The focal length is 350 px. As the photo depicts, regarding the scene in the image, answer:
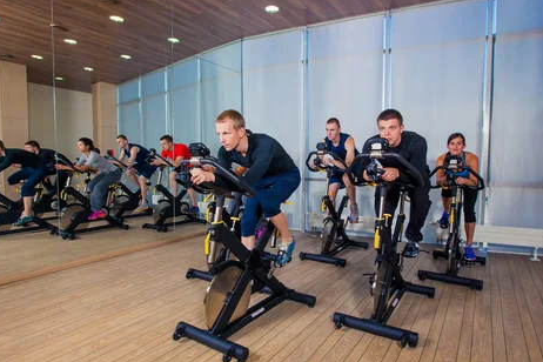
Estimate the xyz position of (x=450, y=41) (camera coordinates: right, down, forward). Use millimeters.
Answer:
(2615, -2024, 4967)

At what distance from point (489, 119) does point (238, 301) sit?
4379 millimetres

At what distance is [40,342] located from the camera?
2.42 meters

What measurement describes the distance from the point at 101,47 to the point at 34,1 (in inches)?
42.7

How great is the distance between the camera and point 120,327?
2.62 meters

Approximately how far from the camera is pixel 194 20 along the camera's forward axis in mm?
5433

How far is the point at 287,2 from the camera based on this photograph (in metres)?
5.03

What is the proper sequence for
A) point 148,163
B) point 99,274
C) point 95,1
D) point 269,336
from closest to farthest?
point 269,336 < point 99,274 < point 95,1 < point 148,163

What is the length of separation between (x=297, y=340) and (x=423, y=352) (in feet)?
2.73

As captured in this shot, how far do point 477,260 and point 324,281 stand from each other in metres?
2.00

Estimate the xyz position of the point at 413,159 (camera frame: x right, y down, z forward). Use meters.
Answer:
(1.16, -0.18, 2.78)

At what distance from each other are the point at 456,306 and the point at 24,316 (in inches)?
141

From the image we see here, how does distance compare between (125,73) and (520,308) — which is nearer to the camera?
(520,308)

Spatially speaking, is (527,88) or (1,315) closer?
(1,315)

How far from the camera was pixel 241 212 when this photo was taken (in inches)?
136

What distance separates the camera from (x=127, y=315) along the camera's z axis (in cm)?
282

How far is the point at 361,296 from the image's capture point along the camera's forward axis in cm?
317

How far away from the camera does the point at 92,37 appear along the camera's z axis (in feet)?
16.8

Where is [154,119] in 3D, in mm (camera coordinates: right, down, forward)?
(-1769, -934, 5334)

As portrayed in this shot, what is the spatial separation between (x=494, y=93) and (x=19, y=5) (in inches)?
241

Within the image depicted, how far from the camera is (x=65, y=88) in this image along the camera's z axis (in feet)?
13.5

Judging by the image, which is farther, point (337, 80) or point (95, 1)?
point (337, 80)

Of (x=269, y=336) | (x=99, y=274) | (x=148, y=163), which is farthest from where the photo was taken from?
(x=148, y=163)
